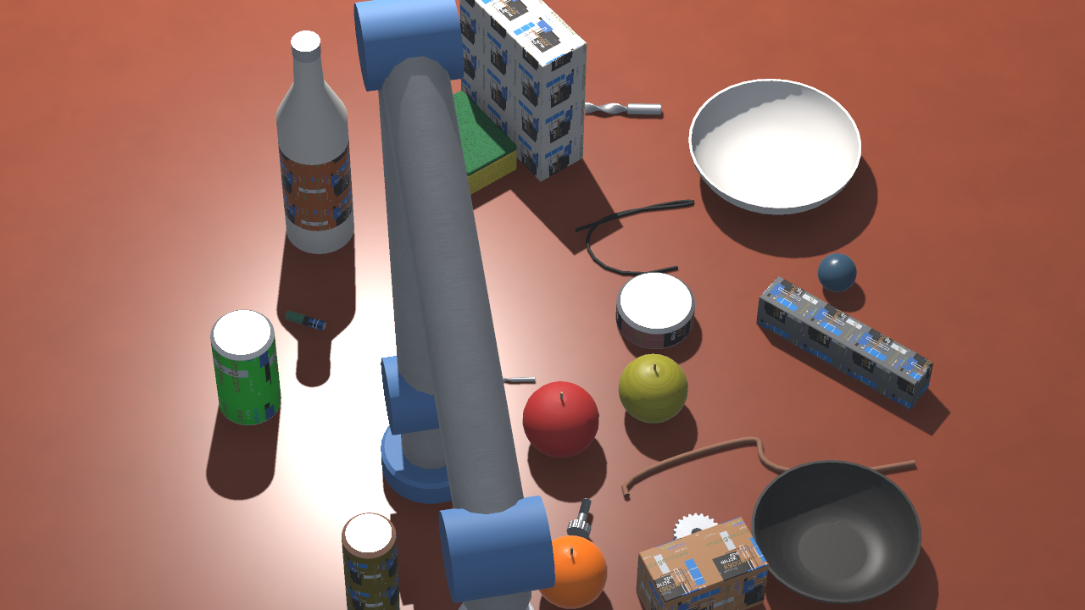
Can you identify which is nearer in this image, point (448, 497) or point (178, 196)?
point (448, 497)

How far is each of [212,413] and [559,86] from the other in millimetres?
521

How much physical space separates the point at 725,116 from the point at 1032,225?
369 mm

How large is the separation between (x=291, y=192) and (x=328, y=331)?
15.6 cm

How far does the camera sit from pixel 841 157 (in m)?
3.168

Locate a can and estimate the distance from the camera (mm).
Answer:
(246, 367), 2868 mm

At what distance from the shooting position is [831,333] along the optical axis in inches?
117.32

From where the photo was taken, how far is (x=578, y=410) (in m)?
2.885

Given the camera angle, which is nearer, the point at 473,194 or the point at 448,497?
the point at 448,497

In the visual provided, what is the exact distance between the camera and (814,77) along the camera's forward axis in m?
3.273

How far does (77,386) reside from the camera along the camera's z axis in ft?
9.782

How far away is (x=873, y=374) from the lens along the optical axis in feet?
9.755

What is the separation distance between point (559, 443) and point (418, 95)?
1.803 ft

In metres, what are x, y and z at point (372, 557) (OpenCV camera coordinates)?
(-0.164, 0.243, 2.698)

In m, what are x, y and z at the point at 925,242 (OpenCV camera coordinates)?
(0.427, -0.070, 3.120)

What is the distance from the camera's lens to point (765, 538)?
284.6 cm

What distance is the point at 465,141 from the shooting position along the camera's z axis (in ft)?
10.334

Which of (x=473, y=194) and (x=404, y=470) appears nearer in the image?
(x=404, y=470)
